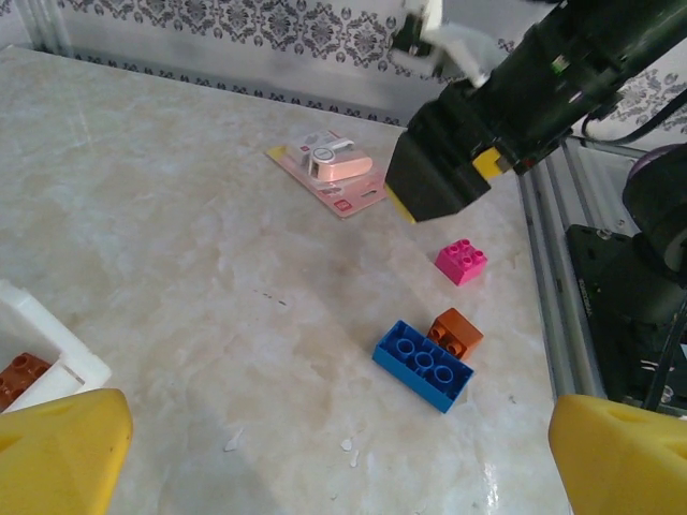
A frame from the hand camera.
> What would a ruler say the blue brick located at (x=435, y=374) is, lengthwise in meters? Format: JSON
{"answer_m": 0.064}
> Distance, the blue brick located at (x=435, y=374) to the pink brick located at (x=462, y=262) in meters? Format: JSON
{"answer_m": 0.115}
> How much is the width of the orange lego located at (x=452, y=332) in meters? Format: JSON
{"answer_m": 0.033}
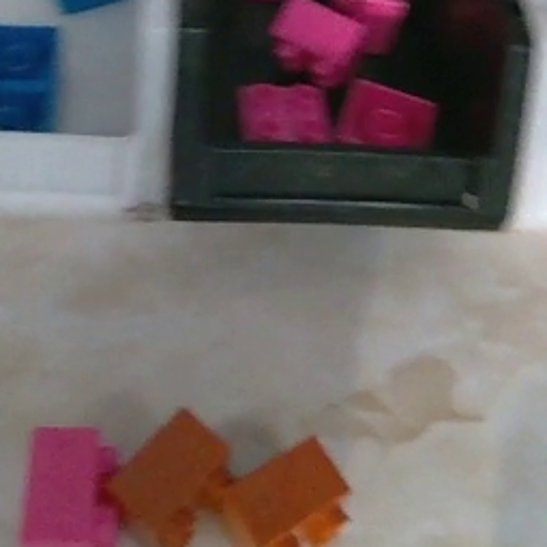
> What would a ruler say the orange-brown lego located at (x=176, y=475) is, lengthwise in meters? Format: JSON
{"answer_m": 0.034}
> Distance, the orange-brown lego located at (x=176, y=475) to the orange lego located at (x=286, y=500) in meters? Format: JSON
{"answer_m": 0.031}
> How much is the width of the orange-brown lego located at (x=176, y=475) in meters? Format: JSON
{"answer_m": 0.022}
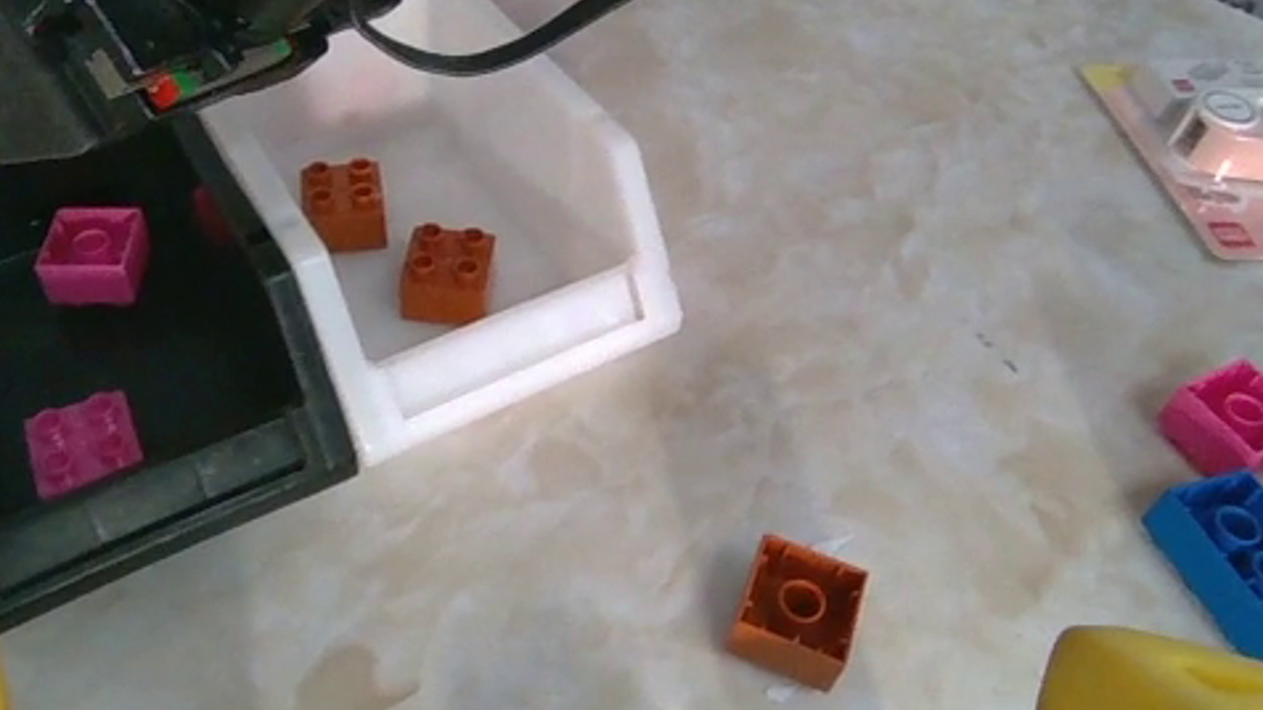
> Distance, the orange-brown lego located at (x=798, y=618) to the orange lego located at (x=345, y=205) in meters? Format: JSON
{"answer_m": 0.220}
